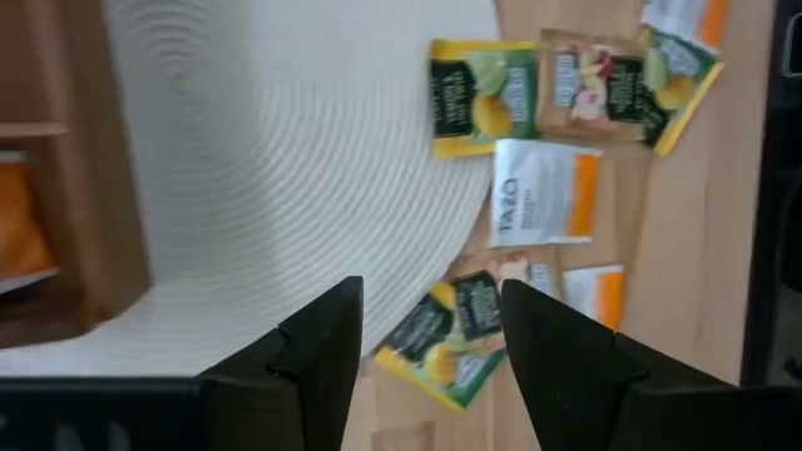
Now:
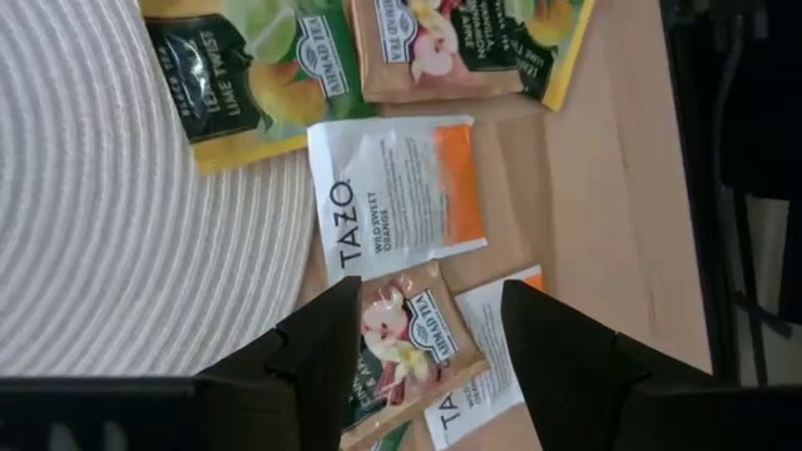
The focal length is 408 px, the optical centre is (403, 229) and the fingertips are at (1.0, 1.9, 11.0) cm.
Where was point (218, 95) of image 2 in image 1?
[456, 111]
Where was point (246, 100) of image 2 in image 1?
[469, 116]
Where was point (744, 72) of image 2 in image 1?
out of view
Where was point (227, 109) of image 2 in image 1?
[458, 120]
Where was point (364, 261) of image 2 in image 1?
[512, 232]
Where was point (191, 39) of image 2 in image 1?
[450, 75]
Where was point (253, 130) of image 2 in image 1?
[468, 136]
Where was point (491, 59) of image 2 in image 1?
[626, 114]
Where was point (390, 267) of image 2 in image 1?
[526, 241]
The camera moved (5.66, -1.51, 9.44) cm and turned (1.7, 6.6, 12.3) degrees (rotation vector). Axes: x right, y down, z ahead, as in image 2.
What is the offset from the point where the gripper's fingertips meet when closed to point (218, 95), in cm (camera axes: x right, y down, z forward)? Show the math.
Same point in image 1: (456, 111)
Lens distortion: small
With the camera's turn undone = (456, 111) rotated by (-1.7, -6.6, -12.3) degrees = (384, 121)
Disparity in x = 384 − 218 = 166 px
Pixels from centre = 384 − 403 = -19 px
Depth = (focal length × move right − pixels from centre × move ahead) / disparity = (408 × 5.66 − (-19) × 9.44) / 166 = (2309.28 − (-179.36)) / 166 = 2488.64 / 166 = 15.0 cm
Right of the camera = (x − centre x) × depth / focal length = (218 − 403) × 15.0 / 408 = -6.8 cm
Down from the camera = (y − centre y) × depth / focal length = (95 − 229) × 15.0 / 408 = -4.9 cm
From the fingertips = (right, down, depth) − fingertips = (-6.8, -4.9, 15.0) − (1.0, 1.9, 11.0) = (-7.8, -6.8, 4.0) cm
Is that point where the fingertips would close? no
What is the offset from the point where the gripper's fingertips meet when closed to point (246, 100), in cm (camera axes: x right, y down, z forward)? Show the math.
Same point in image 1: (469, 116)
Lens distortion: small
With the camera's turn undone = (469, 116) rotated by (-1.7, -6.6, -12.3) degrees = (398, 123)
Disparity in x = 398 − 246 = 152 px
Pixels from centre = 398 − 403 = -5 px
Depth = (focal length × move right − pixels from centre × move ahead) / disparity = (408 × 5.66 − (-5) × 9.44) / 152 = (2309.28 − (-47.2)) / 152 = 2356.48 / 152 = 15.5 cm
Right of the camera = (x − centre x) × depth / focal length = (246 − 403) × 15.5 / 408 = -6.0 cm
Down from the camera = (y − centre y) × depth / focal length = (100 − 229) × 15.5 / 408 = -4.9 cm
From the fingertips = (right, down, depth) − fingertips = (-6.0, -4.9, 15.5) − (1.0, 1.9, 11.0) = (-7.0, -6.8, 4.5) cm
Is that point where the fingertips would close? no
